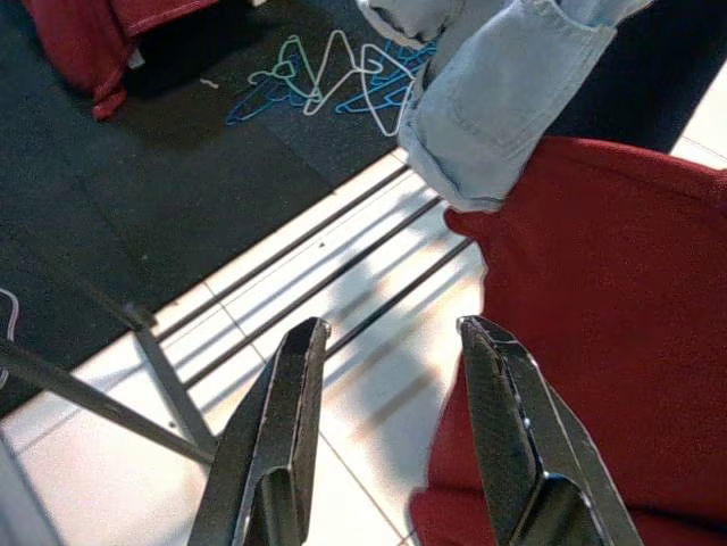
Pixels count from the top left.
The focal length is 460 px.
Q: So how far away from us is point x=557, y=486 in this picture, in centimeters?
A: 6.7 cm
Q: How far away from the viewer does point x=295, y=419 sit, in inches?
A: 3.0 in
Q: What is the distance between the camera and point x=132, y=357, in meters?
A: 0.934 m
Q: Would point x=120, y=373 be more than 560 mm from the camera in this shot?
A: yes
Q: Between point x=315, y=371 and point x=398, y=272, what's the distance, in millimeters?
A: 902 mm
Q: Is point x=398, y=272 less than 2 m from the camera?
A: yes
